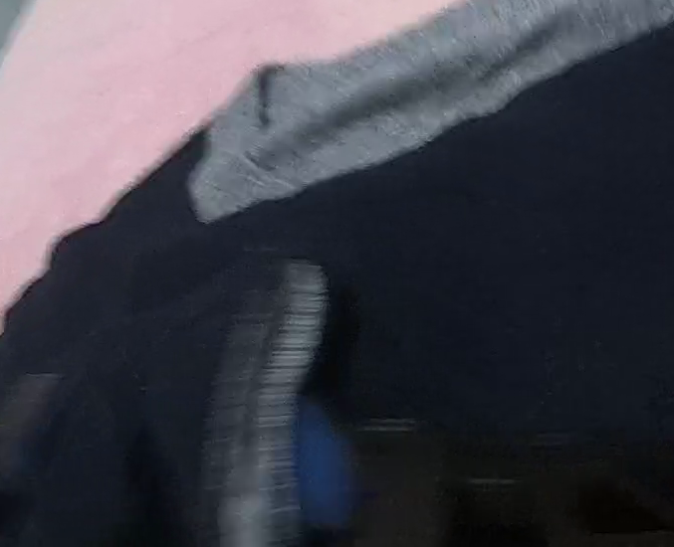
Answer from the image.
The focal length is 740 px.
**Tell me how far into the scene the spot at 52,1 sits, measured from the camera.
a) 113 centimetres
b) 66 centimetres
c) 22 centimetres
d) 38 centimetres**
b)

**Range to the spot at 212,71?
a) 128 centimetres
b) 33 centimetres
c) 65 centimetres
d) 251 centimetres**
b)

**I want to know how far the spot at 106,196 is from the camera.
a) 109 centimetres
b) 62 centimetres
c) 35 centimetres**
c)

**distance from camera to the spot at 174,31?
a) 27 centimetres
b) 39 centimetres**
b)

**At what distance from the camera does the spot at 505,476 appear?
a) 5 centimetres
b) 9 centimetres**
b)

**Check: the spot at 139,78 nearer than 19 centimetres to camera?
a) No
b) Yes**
a)

